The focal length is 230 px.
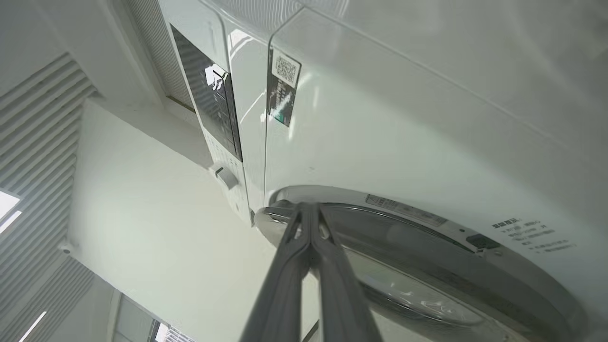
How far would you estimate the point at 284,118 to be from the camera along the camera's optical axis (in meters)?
0.203

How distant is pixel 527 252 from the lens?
17.1cm

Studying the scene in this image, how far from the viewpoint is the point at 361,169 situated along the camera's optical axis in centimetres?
19.9

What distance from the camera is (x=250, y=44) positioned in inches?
6.28

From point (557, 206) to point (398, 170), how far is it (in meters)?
0.092

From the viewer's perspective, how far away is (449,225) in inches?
8.68

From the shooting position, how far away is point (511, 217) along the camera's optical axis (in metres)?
0.152

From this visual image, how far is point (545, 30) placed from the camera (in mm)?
191

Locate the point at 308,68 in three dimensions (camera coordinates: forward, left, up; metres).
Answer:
(0.150, -0.003, 0.066)

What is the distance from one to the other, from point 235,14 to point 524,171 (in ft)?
0.666

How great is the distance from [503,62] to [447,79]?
0.054m

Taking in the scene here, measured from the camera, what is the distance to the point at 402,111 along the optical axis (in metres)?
0.141

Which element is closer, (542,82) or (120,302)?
(542,82)

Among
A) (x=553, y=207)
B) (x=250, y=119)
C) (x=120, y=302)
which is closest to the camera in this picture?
(x=553, y=207)

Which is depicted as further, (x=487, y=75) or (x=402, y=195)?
(x=402, y=195)

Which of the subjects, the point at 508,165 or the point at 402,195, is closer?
the point at 508,165

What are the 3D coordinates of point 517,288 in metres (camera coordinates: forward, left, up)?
(0.171, -0.162, -0.089)

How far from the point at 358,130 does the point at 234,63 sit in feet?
0.363

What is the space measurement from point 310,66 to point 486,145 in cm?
11.6

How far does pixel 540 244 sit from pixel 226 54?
268mm

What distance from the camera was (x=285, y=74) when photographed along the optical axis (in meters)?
0.163

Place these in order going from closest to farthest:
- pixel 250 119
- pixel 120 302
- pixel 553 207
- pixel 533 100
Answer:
1. pixel 553 207
2. pixel 533 100
3. pixel 250 119
4. pixel 120 302

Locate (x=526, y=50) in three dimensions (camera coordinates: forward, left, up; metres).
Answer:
(0.176, -0.175, 0.095)
